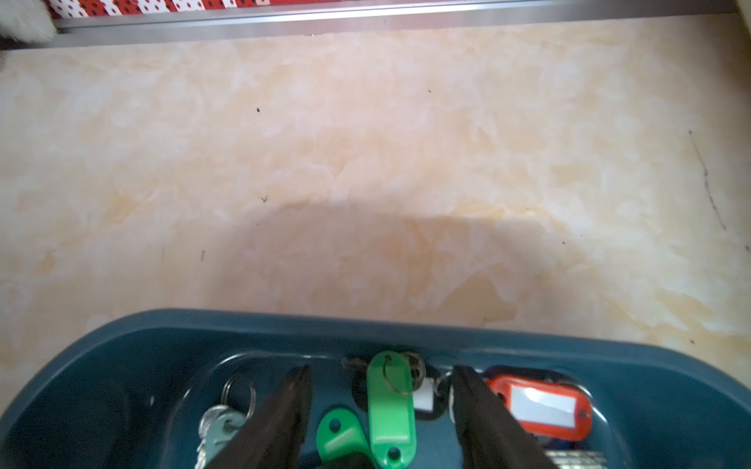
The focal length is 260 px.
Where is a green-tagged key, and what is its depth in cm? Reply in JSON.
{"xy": [389, 376], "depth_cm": 13.0}
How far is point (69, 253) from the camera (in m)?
0.16
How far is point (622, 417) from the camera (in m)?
0.12
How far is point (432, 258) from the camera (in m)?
0.16
